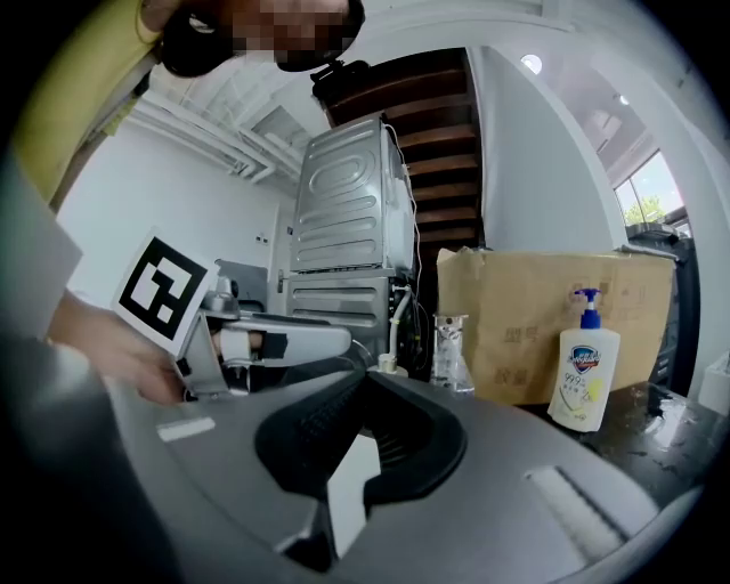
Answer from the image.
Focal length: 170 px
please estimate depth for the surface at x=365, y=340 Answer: Around 0.60 m.
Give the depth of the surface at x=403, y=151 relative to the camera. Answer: I'd say 1.32 m.
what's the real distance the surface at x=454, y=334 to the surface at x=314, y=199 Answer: ~0.81 m
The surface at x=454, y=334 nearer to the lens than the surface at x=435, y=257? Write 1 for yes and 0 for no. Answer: 1
